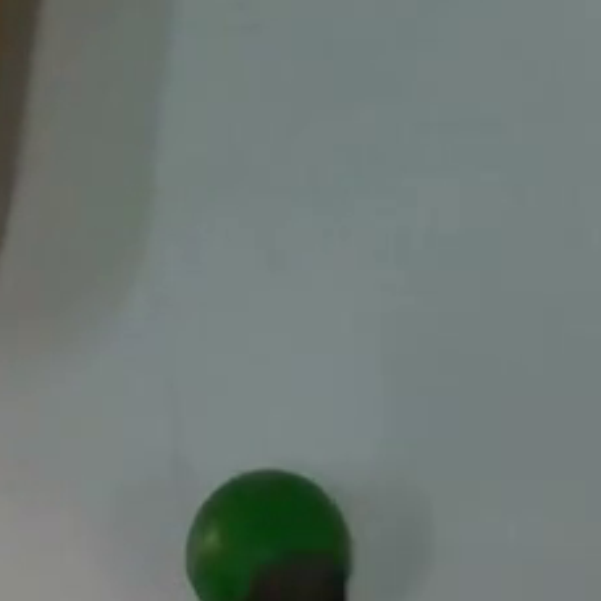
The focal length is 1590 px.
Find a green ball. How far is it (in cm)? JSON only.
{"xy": [263, 515], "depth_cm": 41.2}
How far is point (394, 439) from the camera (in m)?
0.46
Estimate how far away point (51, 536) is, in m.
0.45
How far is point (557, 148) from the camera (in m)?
0.51
